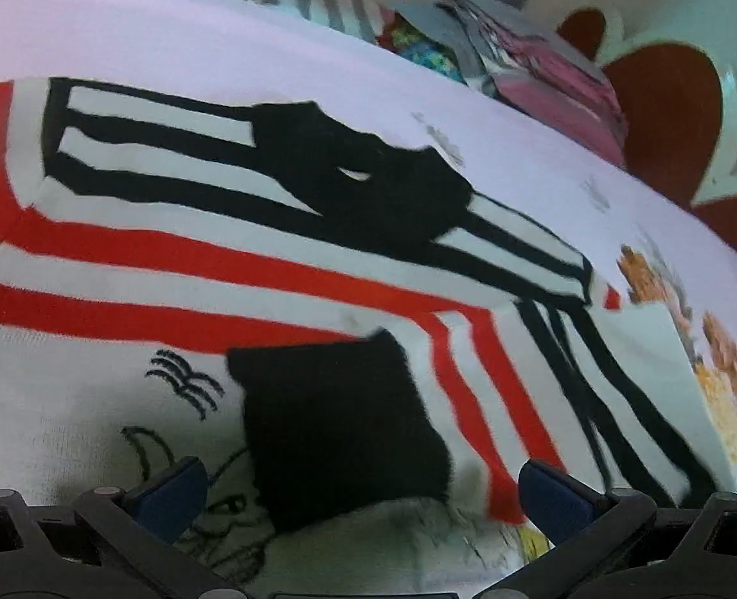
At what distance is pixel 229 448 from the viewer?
14.4cm

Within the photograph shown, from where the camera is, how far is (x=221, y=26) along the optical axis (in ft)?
1.032

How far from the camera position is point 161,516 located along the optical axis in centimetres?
9.7

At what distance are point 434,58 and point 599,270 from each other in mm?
873

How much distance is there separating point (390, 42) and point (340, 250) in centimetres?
123.7

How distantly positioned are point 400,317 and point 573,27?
1.876 m

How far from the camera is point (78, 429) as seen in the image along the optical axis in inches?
4.80

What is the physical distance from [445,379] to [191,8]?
0.343 m

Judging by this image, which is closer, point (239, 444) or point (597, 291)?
point (239, 444)

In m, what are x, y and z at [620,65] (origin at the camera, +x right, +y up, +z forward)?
(0.840, 0.808, 1.307)

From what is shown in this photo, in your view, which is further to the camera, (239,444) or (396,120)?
(396,120)

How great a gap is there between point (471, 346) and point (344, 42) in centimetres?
31.6

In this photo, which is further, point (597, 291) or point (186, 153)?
point (597, 291)

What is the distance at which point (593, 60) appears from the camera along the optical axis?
1.420 m

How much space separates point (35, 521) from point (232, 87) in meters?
0.265

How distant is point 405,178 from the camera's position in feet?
0.946

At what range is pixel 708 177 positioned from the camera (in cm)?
100.3

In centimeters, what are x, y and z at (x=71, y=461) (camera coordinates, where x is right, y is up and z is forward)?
(-8.8, -4.6, 11.5)

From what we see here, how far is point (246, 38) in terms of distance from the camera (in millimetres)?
317

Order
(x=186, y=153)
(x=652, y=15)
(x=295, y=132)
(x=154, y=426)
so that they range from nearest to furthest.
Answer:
(x=154, y=426)
(x=186, y=153)
(x=295, y=132)
(x=652, y=15)

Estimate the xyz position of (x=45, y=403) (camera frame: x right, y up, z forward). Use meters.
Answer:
(-0.100, -0.030, 0.120)

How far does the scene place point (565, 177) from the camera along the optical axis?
1.482 ft

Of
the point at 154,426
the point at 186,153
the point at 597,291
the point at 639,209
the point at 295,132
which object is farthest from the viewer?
the point at 639,209
